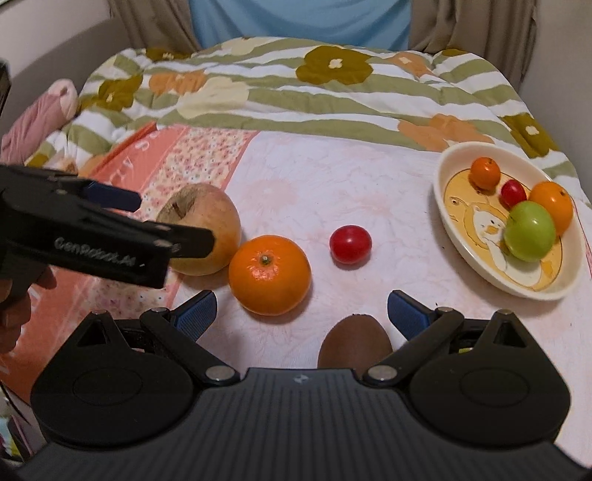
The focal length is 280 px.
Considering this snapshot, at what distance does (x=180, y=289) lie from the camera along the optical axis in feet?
0.722

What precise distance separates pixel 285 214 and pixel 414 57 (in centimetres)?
109.4

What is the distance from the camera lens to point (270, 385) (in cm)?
5.1

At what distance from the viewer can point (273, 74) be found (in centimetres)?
84.0

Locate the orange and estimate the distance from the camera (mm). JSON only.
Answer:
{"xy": [269, 274], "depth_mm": 180}

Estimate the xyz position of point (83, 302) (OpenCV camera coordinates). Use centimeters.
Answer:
(-21.9, 7.4, 20.8)

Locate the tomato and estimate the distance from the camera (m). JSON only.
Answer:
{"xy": [350, 244], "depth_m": 0.214}

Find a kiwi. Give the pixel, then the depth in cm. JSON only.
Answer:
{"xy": [355, 346], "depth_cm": 15.5}

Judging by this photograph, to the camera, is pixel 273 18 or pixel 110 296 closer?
pixel 110 296

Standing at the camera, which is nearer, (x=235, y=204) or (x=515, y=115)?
(x=235, y=204)

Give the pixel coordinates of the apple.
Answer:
[218, 229]

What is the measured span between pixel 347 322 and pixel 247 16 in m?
1.579

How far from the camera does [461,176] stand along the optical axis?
0.897ft

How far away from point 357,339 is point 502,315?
9.9 centimetres

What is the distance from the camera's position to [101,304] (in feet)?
0.683

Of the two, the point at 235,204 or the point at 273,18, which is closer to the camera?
the point at 235,204

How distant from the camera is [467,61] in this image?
0.792m

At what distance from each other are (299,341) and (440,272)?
0.436ft

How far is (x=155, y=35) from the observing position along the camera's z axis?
108.8 centimetres

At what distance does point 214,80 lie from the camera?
83.7 cm

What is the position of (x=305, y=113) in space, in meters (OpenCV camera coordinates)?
(0.016, -0.316, 0.706)

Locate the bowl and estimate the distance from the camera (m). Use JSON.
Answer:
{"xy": [455, 237], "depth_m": 0.199}
